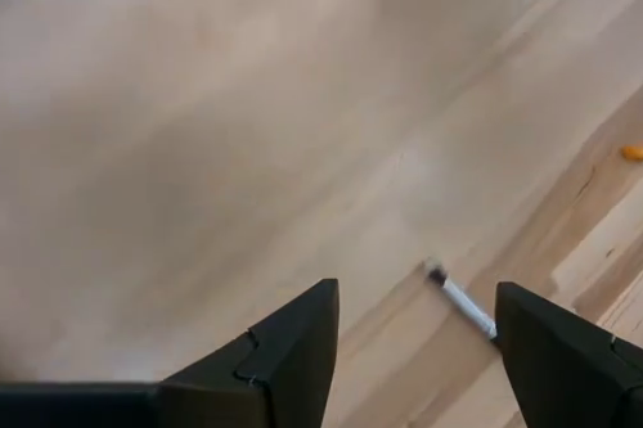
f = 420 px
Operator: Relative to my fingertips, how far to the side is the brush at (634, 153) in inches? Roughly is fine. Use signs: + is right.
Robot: 6
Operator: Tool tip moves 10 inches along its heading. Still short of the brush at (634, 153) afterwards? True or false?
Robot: False.
